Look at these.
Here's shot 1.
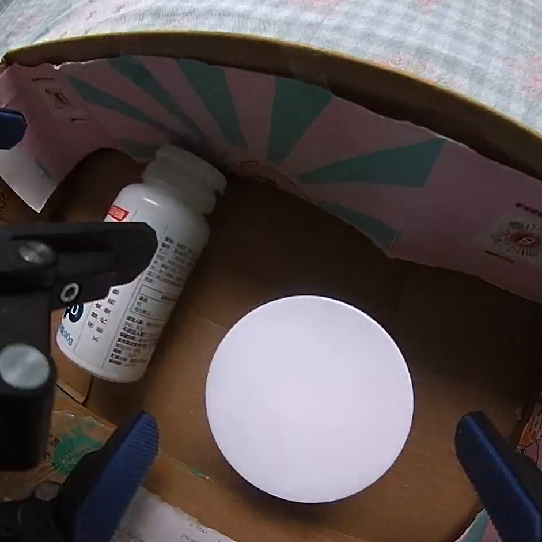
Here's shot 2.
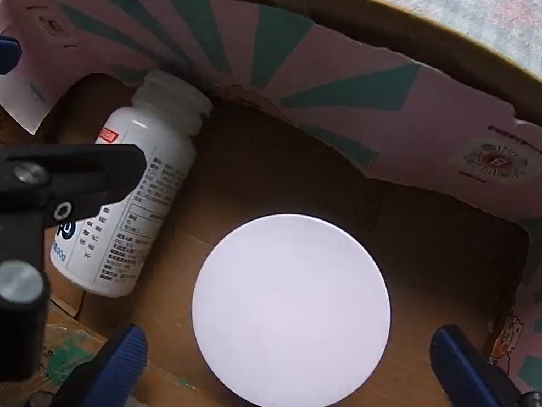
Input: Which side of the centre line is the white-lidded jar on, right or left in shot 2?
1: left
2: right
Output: 1: left
